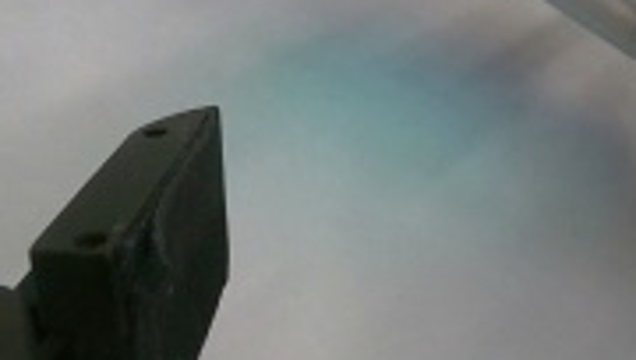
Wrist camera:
Q1. hey which is further back, pixel 291,298 or pixel 302,33
A1. pixel 302,33

Q2. whats closer to the camera pixel 454,26 or pixel 143,47
A2. pixel 143,47

Q3. Would pixel 132,358 be more than 3 centimetres from the camera in this shot? (Y/N)
A3. Y

Q4. Not the pixel distance, the real one: how far is pixel 464,44 from pixel 143,47?
A4. 12.0 centimetres

Q5. Say the depth of pixel 613,125.
A5. 29.8 centimetres

Q6. depth from camera for pixel 464,44
A6. 27.1 centimetres

Q7. How far does pixel 132,358 sit from pixel 291,298?
A7. 12.5 centimetres

